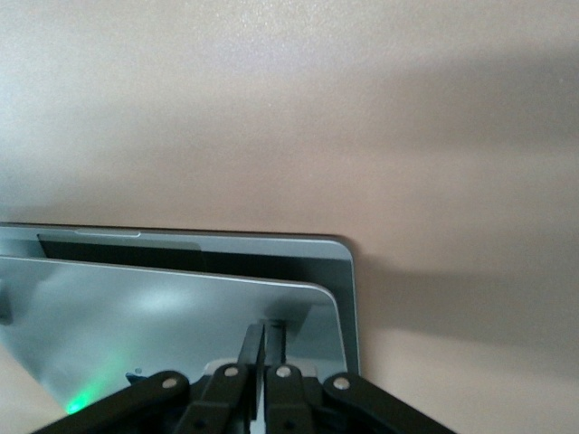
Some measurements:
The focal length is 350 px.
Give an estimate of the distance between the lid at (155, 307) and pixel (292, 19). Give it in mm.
~171 mm
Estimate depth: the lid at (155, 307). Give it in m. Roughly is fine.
~0.21 m
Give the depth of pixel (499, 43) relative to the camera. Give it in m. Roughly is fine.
~0.12 m
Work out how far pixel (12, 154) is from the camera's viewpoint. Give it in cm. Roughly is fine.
~23 cm
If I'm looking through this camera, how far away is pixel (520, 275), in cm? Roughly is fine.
~15 cm
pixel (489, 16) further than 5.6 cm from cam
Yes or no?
Yes
